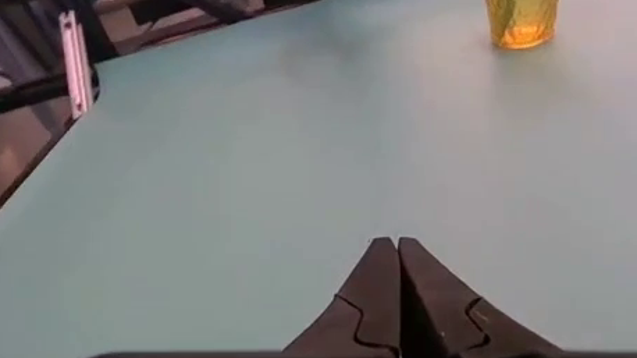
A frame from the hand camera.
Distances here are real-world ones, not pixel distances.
point (609, 298) to point (251, 198) straight line	0.25 metres
further back: point (558, 176) or point (251, 198)	point (251, 198)
point (348, 99) camera depth	0.45 metres
